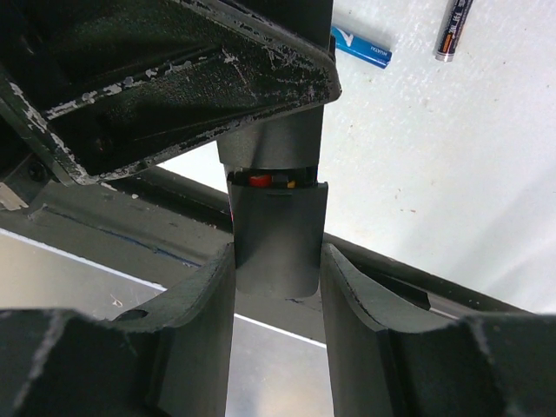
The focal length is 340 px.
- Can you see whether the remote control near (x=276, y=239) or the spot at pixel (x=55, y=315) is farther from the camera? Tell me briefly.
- The remote control near (x=276, y=239) sits farther back.
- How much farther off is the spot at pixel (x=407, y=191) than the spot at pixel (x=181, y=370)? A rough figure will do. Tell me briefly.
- Approximately 20 centimeters.
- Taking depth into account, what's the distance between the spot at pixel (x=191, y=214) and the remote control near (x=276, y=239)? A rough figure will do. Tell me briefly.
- Estimated: 20 centimeters.
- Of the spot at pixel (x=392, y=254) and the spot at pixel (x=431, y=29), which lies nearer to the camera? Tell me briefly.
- The spot at pixel (x=431, y=29), by the look of it.
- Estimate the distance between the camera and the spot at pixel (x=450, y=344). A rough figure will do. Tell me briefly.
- 4 centimeters.
